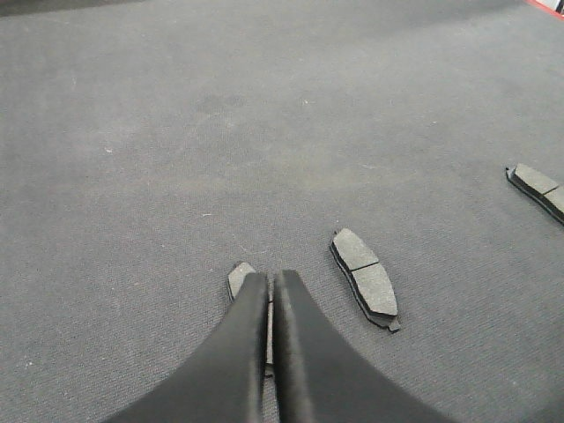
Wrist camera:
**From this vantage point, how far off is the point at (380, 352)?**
0.372 m

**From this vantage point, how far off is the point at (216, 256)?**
0.432 m

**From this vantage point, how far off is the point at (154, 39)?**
0.740 m

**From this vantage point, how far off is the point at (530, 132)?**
0.596 m

